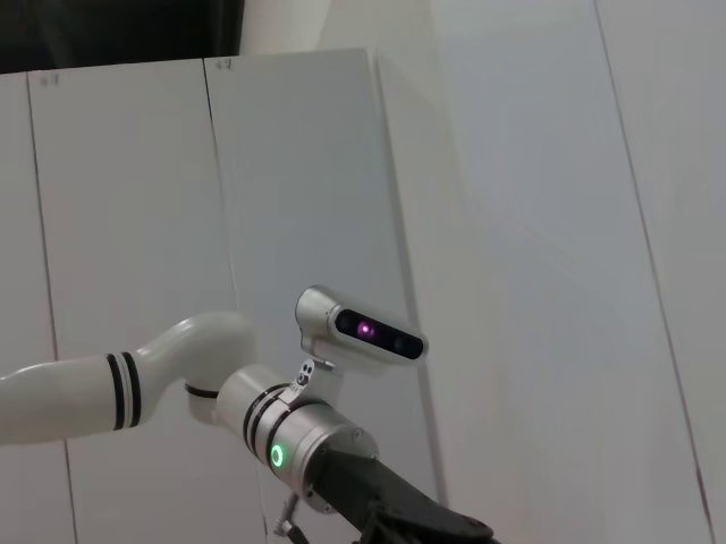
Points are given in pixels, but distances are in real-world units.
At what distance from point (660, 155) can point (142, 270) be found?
894 mm

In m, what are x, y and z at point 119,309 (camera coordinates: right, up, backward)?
(-0.433, -0.062, -1.190)

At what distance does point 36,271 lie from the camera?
3.880ft

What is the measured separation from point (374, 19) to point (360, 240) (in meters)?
0.42

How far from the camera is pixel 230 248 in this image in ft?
4.07

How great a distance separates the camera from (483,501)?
1059 millimetres

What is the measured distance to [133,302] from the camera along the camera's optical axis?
3.923 feet

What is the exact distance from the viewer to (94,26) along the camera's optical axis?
3.26 m

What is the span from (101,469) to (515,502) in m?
0.68

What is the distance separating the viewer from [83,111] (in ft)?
4.14

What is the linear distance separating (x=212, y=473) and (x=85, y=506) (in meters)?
0.21

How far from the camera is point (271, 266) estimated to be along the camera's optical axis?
124.2cm

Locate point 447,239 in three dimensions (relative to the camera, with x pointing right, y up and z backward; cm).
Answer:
(12.1, 5.4, -108.0)

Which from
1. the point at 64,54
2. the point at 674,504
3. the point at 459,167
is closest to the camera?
the point at 674,504

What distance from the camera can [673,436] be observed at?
24.97 inches

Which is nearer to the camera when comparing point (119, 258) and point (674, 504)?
point (674, 504)

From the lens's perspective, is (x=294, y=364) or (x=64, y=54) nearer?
(x=294, y=364)

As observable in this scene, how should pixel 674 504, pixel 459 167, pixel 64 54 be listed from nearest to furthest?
pixel 674 504
pixel 459 167
pixel 64 54

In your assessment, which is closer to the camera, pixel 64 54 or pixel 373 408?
pixel 373 408

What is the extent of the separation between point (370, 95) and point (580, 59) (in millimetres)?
677

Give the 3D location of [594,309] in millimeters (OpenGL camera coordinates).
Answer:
(235, -38, -725)

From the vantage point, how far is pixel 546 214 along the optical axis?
2.606 feet

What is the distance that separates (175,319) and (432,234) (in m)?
0.47
